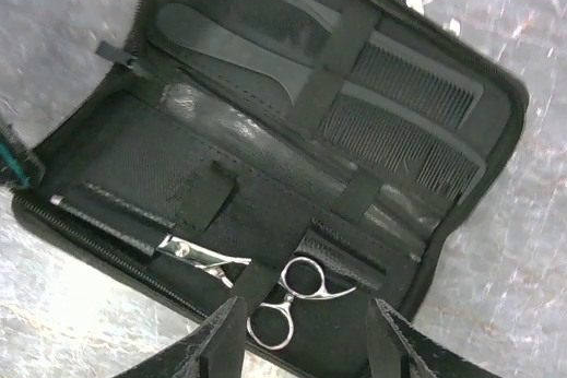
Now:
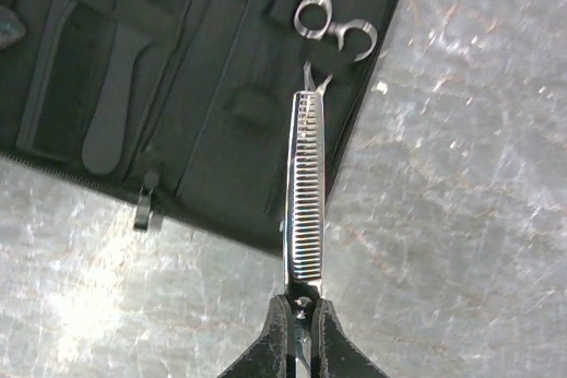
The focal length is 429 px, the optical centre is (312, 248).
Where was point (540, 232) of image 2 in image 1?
out of view
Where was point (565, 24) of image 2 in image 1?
out of view
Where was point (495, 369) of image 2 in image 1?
[546, 356]
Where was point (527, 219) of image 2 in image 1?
out of view
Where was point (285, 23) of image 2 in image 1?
out of view
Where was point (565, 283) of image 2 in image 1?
out of view
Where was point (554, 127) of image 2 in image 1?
out of view
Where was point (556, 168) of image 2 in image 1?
out of view
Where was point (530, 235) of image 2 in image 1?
out of view
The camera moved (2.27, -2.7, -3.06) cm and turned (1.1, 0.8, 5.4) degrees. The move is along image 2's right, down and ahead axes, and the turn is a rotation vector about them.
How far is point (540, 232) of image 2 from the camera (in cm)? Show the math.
Same point in image 1: out of view, so can't triangulate
Depth by eye ≈ 31.0 cm
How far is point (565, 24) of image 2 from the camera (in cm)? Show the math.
Same point in image 1: out of view, so can't triangulate
Depth by eye ≈ 30.3 cm
